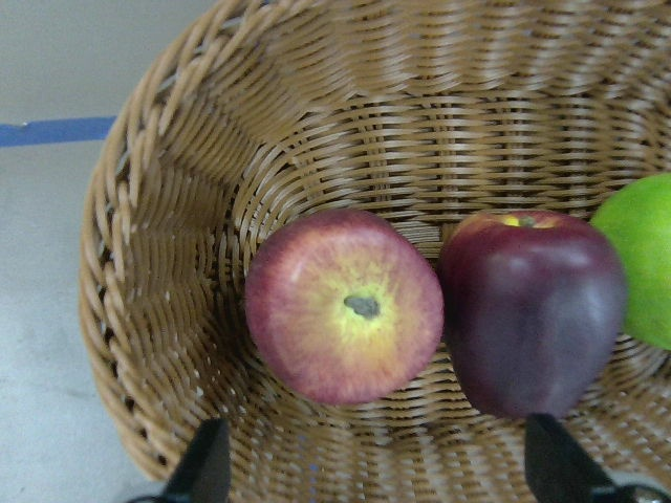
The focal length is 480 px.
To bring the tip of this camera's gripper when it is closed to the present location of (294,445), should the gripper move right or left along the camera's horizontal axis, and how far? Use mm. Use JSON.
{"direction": "left", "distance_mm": 33}

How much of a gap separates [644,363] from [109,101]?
0.983ft

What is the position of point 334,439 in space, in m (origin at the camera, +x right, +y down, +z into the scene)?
(-0.003, 0.091, 0.231)

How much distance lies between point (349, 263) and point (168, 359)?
84 mm

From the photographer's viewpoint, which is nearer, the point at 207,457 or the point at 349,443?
the point at 207,457

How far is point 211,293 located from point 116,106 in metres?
0.09

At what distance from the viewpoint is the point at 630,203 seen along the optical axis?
0.21 m

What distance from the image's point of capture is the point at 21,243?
21.6 cm

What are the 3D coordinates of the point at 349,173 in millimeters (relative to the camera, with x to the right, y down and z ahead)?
(4, -35, 225)

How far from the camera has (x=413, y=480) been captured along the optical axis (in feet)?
0.73

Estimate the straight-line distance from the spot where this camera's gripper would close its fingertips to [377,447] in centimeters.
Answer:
8.3

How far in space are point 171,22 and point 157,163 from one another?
0.268 feet

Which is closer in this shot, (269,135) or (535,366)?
(535,366)

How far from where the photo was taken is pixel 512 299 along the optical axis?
0.17 meters

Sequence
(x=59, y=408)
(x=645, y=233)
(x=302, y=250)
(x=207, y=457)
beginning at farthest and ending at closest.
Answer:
(x=59, y=408) → (x=645, y=233) → (x=302, y=250) → (x=207, y=457)

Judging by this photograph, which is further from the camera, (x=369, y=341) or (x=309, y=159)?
(x=309, y=159)

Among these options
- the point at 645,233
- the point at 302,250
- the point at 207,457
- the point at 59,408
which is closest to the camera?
the point at 207,457

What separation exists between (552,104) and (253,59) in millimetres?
150

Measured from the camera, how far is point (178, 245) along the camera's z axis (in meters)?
0.20

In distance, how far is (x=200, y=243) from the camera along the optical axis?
8.35 inches

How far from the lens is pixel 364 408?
24.1 cm

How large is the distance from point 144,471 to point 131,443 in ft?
0.04

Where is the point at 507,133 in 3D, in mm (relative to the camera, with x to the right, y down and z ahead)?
(80, -56, 235)

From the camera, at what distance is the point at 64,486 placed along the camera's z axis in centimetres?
23.6

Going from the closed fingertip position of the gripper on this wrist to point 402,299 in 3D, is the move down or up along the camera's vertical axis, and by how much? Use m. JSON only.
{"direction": "up", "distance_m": 0.043}

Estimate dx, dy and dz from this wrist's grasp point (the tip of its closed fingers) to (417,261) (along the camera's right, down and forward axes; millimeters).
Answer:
(16, -55, 11)

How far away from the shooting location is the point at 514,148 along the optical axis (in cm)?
23.5
